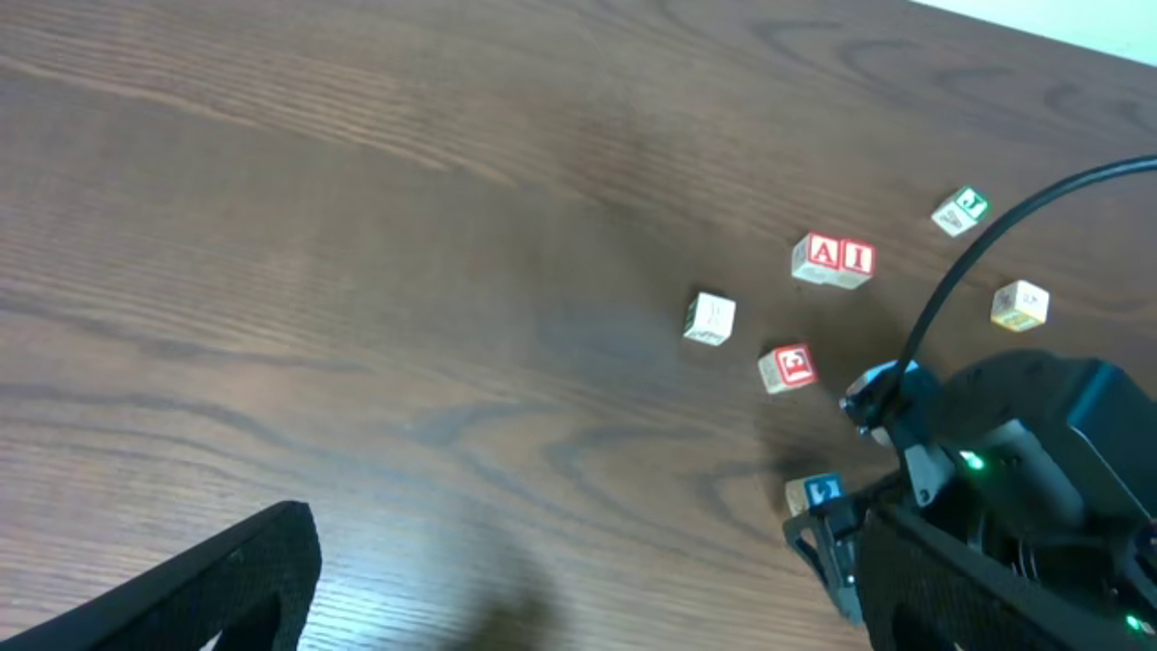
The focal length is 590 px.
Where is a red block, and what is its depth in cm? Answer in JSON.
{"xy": [787, 367], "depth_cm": 45.4}
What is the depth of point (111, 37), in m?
0.493
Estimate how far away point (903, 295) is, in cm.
52.5
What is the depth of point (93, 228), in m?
0.441
